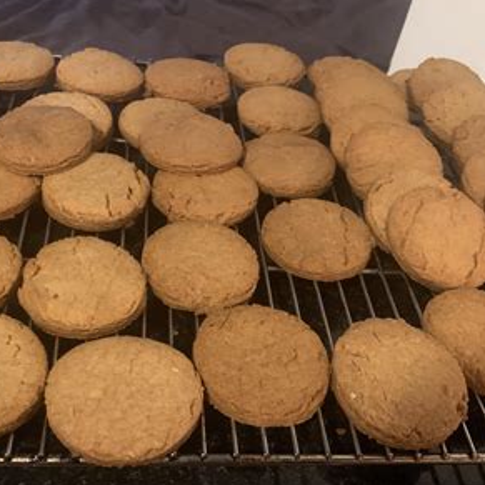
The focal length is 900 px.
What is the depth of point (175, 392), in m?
0.414
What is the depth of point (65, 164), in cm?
50.8
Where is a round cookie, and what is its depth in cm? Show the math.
Pixel: (124, 400)
Opposite edges: (47, 404), (202, 397)
Apparent size = √((202 - 47)² + (404 - 397)²) = 155 px
Actual size ≈ 7.0 cm
Depth = focal length · actual size / apparent size = 900 · 7.0 / 155 = 40.6 cm
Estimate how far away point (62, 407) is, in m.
0.403
